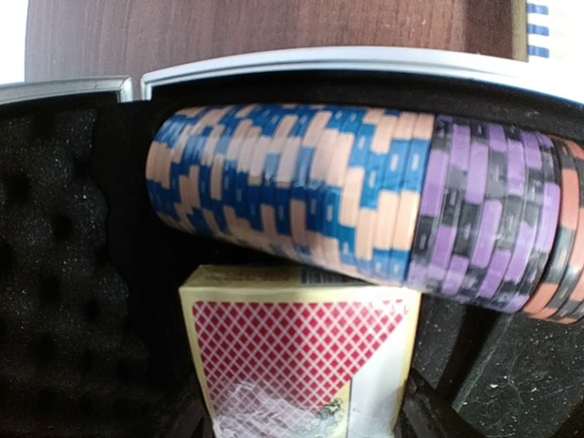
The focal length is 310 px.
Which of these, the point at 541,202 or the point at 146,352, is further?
the point at 146,352

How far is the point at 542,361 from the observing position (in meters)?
0.080

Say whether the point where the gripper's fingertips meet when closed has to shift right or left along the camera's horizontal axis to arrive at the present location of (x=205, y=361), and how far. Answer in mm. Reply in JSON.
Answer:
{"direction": "left", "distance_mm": 26}

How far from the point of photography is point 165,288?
0.101 meters

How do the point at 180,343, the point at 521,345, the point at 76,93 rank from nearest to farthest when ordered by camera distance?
1. the point at 76,93
2. the point at 521,345
3. the point at 180,343

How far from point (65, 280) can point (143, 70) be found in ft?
0.342

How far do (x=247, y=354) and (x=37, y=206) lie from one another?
0.075m

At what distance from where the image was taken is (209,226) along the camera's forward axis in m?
0.075

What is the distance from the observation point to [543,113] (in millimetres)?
46

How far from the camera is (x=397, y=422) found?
0.064m

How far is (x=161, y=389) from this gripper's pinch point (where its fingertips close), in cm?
8.3

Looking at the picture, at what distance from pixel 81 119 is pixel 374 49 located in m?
0.086

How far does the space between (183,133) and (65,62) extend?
0.637ft

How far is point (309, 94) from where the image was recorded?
6.7cm

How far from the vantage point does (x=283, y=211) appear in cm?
6.0

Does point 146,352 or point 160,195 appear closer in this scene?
point 160,195

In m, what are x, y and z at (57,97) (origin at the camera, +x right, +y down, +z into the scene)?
(-0.063, -0.034, 0.057)

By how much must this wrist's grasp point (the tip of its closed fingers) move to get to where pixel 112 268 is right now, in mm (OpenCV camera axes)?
(-72, -38, 8)

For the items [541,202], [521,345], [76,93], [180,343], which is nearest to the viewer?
[541,202]

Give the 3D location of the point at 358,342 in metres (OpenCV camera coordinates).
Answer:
(0.014, 0.028, 0.071)

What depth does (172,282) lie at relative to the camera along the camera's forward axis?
0.324 ft

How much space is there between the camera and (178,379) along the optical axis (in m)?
0.122

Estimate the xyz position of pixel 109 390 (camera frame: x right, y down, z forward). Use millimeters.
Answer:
(-79, 67, 99)

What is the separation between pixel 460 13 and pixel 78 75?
0.220 meters

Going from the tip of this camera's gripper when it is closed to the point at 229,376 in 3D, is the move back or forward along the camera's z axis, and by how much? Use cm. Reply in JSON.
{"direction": "back", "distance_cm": 1.8}

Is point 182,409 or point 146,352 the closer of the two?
point 182,409

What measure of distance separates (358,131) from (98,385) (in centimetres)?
12.7
